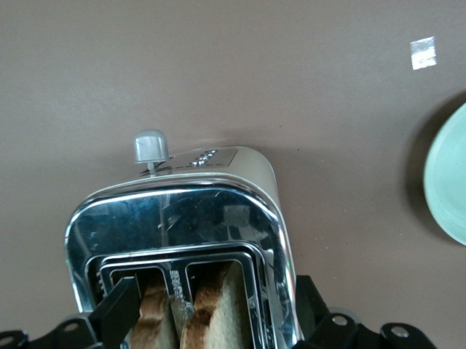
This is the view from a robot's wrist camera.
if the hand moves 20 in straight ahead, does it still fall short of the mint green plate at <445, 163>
No

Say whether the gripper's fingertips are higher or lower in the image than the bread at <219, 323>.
Higher

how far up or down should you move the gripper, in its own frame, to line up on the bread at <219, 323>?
Down 1.4 in

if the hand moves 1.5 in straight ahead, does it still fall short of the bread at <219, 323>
No

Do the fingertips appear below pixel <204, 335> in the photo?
No

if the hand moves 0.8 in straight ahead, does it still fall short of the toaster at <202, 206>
No

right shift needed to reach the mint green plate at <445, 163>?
Yes

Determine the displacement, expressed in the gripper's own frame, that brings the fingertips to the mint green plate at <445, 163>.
Right 9.9 in, up 2.5 in, forward 6.4 in

